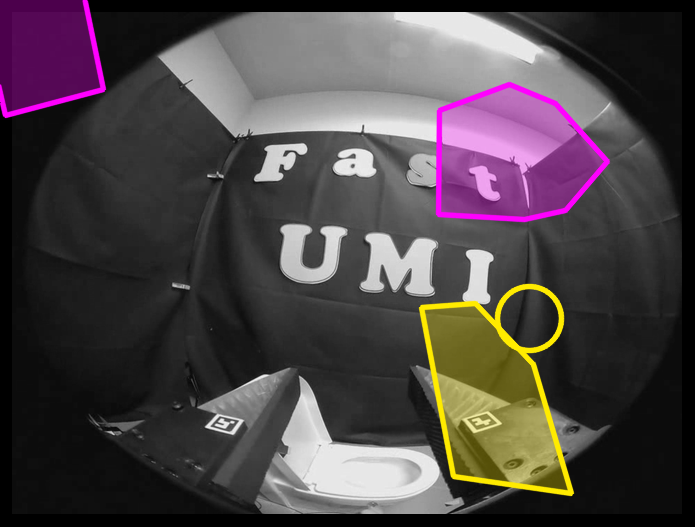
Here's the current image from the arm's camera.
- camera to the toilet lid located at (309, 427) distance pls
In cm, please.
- Approximately 52.7 cm
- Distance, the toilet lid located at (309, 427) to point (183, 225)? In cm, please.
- Approximately 119.8 cm
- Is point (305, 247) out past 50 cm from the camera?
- Yes
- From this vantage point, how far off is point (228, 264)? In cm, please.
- Approximately 106.5 cm
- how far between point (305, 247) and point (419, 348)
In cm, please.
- Approximately 76.9 cm
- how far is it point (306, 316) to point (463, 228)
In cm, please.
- Approximately 97.8 cm
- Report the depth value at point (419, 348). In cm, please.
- Approximately 94.2 cm
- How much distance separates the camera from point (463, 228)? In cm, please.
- Approximately 114.5 cm
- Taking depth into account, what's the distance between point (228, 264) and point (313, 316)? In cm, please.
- Approximately 53.6 cm
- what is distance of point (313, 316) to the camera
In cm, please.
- Approximately 98.9 cm
